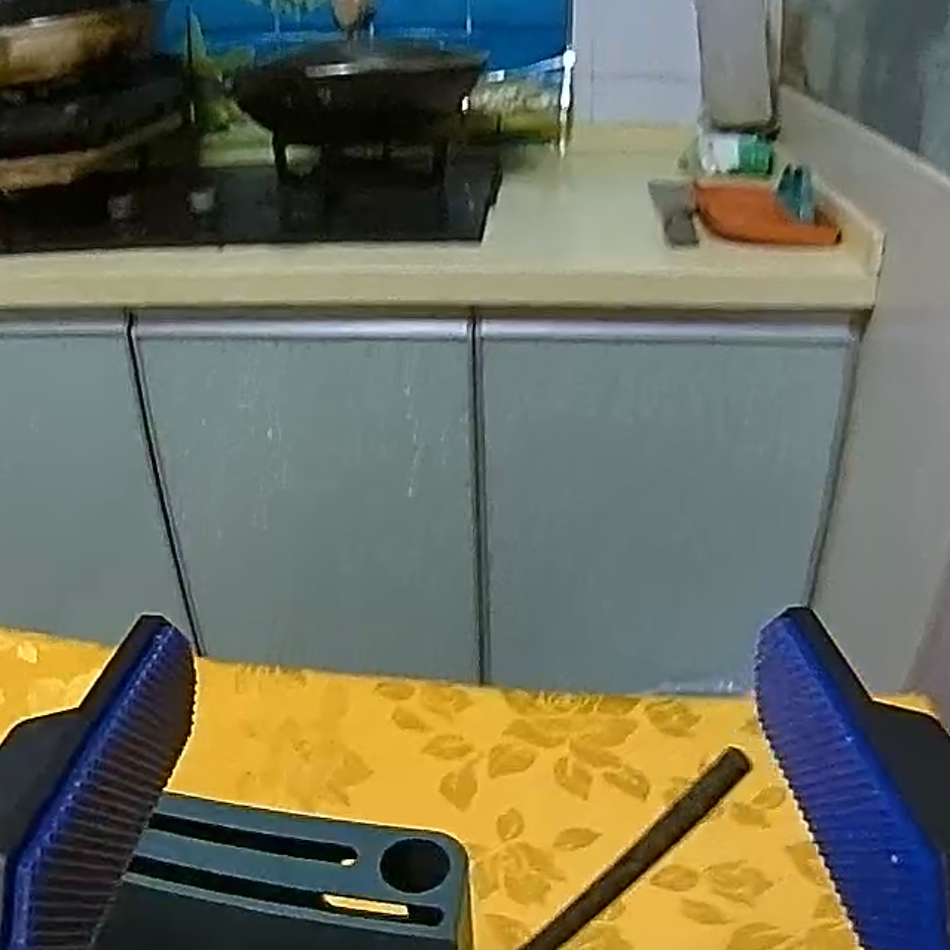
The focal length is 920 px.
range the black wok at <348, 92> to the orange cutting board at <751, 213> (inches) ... 17.7
